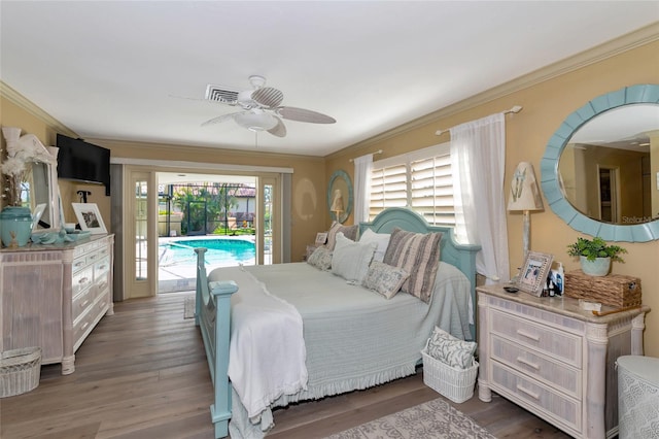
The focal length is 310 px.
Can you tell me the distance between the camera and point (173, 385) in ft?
8.00

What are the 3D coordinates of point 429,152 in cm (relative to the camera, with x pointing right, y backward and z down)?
(109, -339, -73)

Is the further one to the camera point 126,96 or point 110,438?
point 126,96

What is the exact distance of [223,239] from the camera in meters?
11.6

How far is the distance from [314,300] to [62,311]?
214 cm

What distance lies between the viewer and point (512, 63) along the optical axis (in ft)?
7.31

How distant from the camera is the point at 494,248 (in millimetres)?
2656

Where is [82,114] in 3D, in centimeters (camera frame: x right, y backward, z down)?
(-271, -342, -115)

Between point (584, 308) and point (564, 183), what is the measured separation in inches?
36.0

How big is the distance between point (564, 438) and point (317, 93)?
9.79ft

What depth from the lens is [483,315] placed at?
7.30 feet

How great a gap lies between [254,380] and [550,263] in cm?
200

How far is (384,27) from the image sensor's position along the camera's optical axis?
1.78 metres

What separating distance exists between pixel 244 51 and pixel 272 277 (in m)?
2.10

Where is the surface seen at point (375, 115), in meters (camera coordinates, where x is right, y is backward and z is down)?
(0.50, -3.42, -1.14)

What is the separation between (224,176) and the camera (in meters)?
5.67

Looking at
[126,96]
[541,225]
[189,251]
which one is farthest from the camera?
[189,251]

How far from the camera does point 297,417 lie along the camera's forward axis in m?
2.07

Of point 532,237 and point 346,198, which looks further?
point 346,198

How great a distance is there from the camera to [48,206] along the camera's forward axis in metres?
3.27

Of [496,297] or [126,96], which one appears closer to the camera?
[496,297]

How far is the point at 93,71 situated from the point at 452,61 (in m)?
2.66

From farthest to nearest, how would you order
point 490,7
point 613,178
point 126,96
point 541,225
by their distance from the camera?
point 126,96 > point 541,225 > point 613,178 > point 490,7
